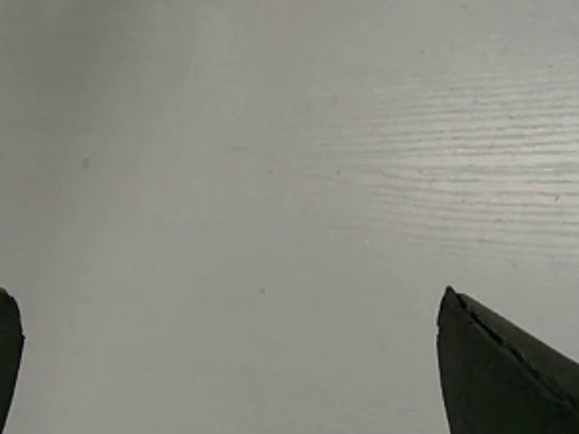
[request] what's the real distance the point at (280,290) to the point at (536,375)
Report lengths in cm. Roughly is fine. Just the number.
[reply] 30
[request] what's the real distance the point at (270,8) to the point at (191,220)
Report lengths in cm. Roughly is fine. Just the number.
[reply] 12
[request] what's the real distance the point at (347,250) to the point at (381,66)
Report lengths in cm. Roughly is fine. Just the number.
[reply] 9
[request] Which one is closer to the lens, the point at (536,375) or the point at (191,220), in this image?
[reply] point at (536,375)
